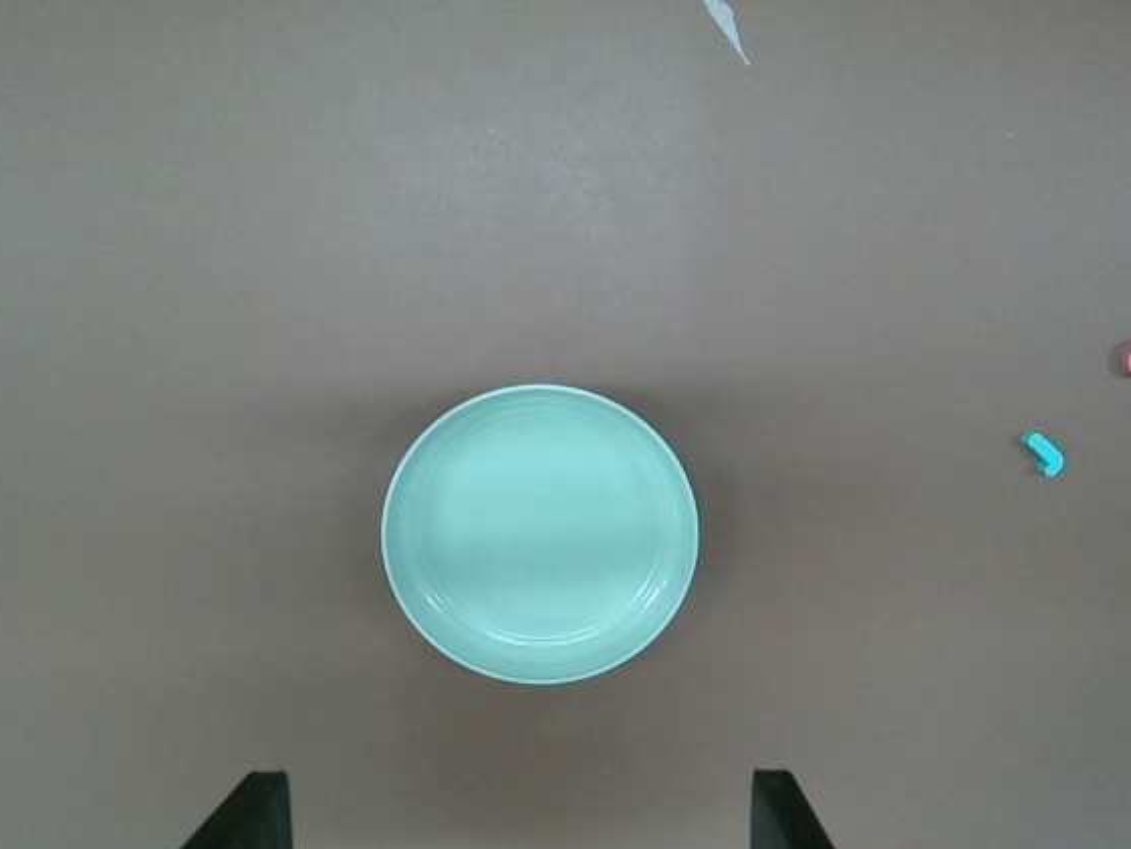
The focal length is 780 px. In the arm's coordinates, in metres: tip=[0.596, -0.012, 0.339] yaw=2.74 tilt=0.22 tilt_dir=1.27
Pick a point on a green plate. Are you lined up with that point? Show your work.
Green plate: at (541, 509)
Spot straight below the gripper: (543, 430)
Error right in the image: about -0.003 m
Error up in the image: about -0.051 m
Image right, in the arm's axes = (cos(yaw), sin(yaw)) = (cos(2.74), sin(2.74)) = (-0.920, 0.391)
Image up, in the arm's axes = (-sin(yaw), cos(yaw)) = (-0.391, -0.920)
Move = error right * image right + error up * image up = -0.003 * (-0.920, 0.391) + (-0.051) * (-0.391, -0.920) = (0.023, 0.046) m
Target = tip + move = (0.596, -0.012) + (0.023, 0.046) = (0.619, 0.034) m
Length of the move = sqrt(0.023^2 + 0.046^2) = 0.051 m
Lined up (within 0.02 m)? 0.051 >= 0.02, so no
